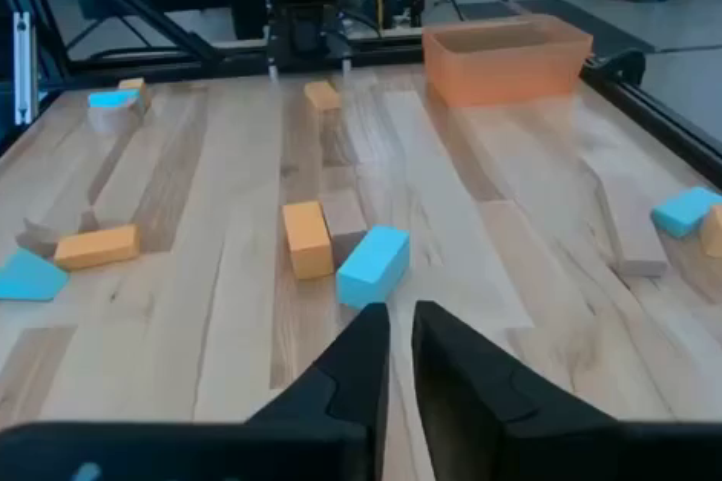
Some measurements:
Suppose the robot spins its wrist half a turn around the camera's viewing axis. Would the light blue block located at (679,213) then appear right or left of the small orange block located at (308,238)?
left
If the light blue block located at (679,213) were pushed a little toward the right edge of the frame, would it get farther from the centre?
yes
